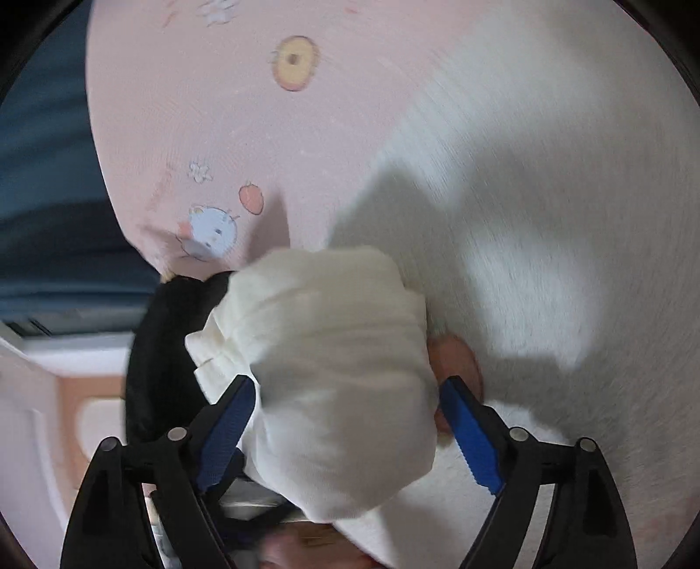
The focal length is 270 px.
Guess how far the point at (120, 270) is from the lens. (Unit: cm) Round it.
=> 51
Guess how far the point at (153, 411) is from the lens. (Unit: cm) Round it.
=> 24
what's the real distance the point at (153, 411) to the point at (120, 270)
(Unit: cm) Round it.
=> 50
